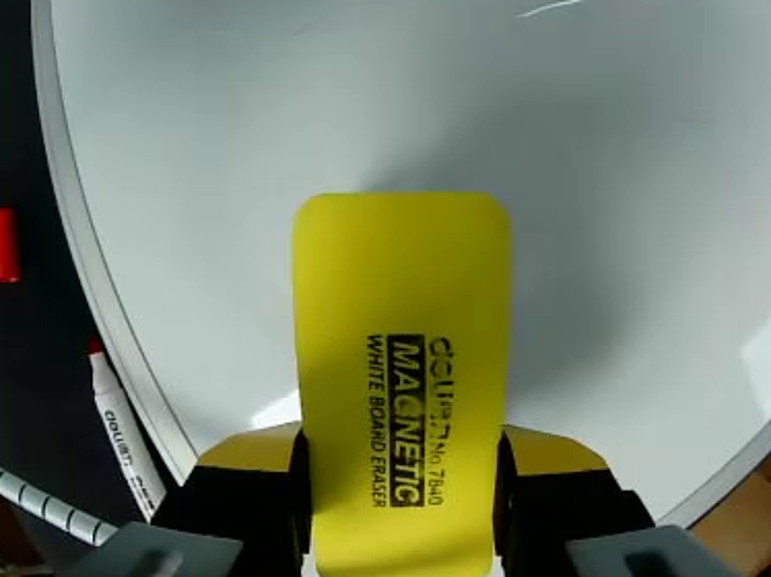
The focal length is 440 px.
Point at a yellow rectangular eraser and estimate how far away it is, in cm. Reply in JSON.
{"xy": [403, 273], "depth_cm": 9.0}
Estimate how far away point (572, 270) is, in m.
0.149
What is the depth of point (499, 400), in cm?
8.8
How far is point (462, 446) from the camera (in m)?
0.087
